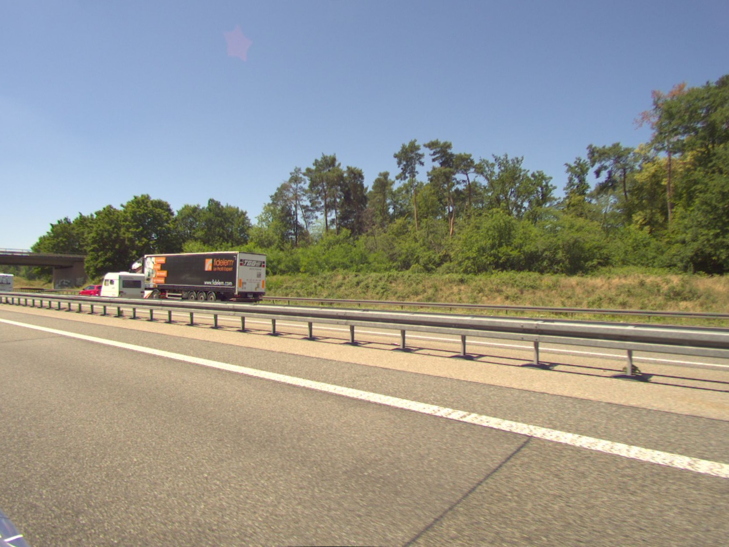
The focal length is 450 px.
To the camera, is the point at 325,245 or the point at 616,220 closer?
the point at 325,245

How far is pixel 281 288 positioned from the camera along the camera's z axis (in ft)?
105

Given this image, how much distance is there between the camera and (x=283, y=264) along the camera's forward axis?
32089 millimetres

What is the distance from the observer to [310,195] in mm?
69024

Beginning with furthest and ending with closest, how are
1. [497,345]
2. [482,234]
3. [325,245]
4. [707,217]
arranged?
[325,245] > [482,234] > [707,217] > [497,345]

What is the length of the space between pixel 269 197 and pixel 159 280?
118ft

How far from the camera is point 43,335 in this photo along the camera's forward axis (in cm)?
1136

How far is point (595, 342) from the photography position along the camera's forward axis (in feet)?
22.6

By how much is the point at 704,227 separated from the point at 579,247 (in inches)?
452

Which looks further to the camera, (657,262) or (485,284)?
(657,262)

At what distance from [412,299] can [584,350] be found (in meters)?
29.1

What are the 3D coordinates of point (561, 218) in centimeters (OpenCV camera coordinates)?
(1982, -543, 4737)

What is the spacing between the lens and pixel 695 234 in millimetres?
38555

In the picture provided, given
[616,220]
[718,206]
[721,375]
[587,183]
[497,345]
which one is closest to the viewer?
[721,375]

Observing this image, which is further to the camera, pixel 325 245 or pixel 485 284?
pixel 325 245

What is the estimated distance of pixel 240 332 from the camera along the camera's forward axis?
12190 millimetres

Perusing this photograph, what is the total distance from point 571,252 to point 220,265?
34.5 m

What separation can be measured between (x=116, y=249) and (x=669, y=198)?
78028 mm

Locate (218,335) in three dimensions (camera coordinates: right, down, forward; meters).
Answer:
(-3.79, 1.57, 11.60)

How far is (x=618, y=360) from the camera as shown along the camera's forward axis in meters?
8.40

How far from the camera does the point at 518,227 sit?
54779 mm

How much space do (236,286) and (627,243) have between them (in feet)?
123

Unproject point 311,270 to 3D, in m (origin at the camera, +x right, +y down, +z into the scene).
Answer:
(-5.93, -0.26, 50.20)
